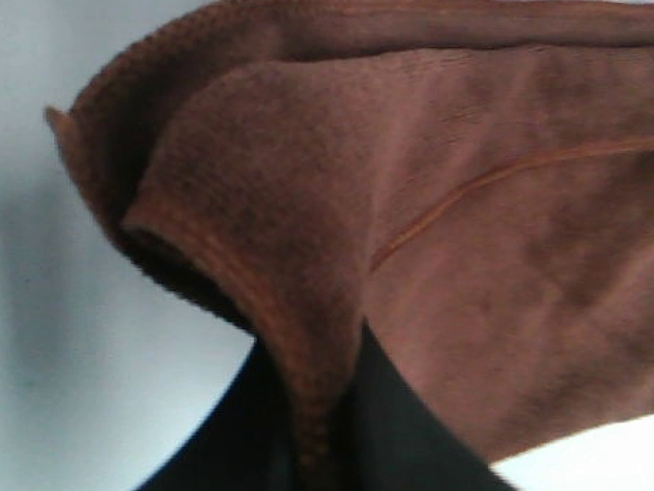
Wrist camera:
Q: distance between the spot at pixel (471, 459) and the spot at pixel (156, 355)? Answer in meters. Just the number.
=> 0.147
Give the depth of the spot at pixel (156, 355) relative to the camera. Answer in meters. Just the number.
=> 0.210
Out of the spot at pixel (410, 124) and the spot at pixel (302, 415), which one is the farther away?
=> spot at pixel (410, 124)
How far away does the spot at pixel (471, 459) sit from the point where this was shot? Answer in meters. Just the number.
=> 0.079
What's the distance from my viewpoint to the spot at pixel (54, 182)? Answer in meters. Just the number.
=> 0.186
